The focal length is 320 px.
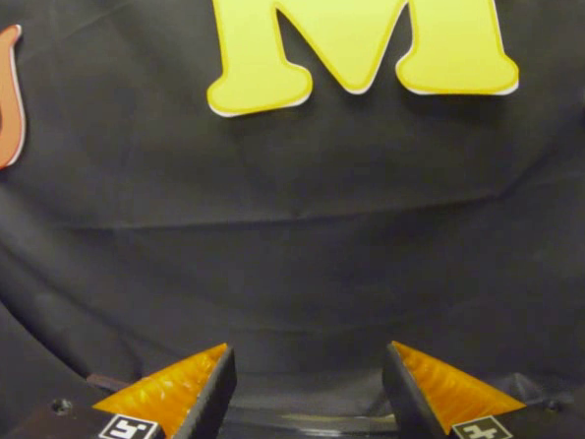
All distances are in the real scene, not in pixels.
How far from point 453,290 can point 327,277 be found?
201mm

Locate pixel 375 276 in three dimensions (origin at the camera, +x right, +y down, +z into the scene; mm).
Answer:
(117, 92, 434)

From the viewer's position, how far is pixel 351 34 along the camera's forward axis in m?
0.265

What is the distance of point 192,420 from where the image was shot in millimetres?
79

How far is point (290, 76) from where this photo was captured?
29.9 centimetres

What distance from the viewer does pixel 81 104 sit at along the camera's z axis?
33.0cm

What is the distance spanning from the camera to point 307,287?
45.4cm

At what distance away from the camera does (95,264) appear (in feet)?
1.635

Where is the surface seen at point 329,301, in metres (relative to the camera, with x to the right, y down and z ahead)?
(0.055, 0.142, 0.460)

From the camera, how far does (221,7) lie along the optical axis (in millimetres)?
255

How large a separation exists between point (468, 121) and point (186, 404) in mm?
390

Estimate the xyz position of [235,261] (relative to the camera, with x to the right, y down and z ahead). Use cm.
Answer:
(-8.2, 6.8, 44.7)

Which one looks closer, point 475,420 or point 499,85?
point 475,420

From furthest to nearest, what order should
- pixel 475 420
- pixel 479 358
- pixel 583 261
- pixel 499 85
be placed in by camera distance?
1. pixel 479 358
2. pixel 583 261
3. pixel 499 85
4. pixel 475 420

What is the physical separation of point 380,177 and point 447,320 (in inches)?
12.01

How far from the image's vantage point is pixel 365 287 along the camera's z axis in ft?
1.457

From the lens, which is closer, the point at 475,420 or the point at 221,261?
the point at 475,420

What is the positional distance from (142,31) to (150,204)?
0.267 m

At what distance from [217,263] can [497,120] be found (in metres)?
0.439

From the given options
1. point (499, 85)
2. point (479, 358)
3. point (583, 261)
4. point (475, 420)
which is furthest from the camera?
point (479, 358)

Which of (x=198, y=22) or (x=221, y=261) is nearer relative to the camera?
(x=198, y=22)

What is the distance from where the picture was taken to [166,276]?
0.482 metres

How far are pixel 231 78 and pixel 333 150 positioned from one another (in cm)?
14.7
